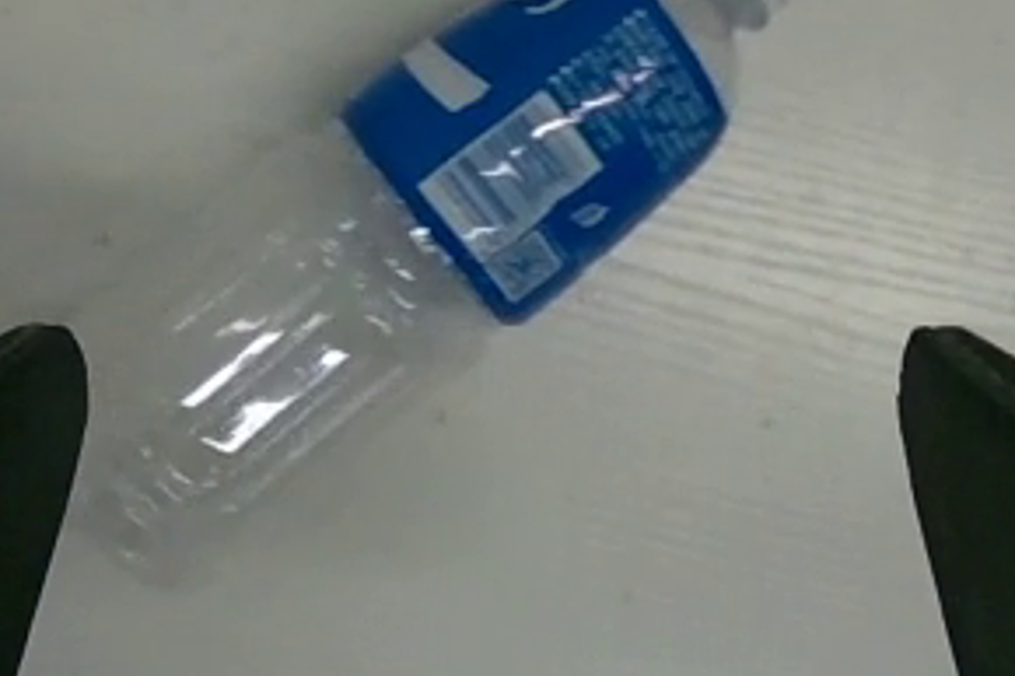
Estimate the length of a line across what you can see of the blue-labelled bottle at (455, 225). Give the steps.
True size ≈ 5.8 cm
Edges: (361, 95), (524, 319)
Size in the image = √((524 − 361)² + (319 − 95)²) = 277 px
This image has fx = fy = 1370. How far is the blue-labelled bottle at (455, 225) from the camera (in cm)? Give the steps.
Distance = focal length × true size ÷ size in the image = 1370 × 5.8 ÷ 277 = 28.7 cm
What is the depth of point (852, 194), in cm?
35.3
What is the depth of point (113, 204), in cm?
32.4
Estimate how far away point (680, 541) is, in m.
0.35
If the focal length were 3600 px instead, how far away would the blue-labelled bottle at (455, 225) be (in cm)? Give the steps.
Distance = focal length × true size ÷ size in the image = 3600 × 5.8 ÷ 277 = 75.4 cm
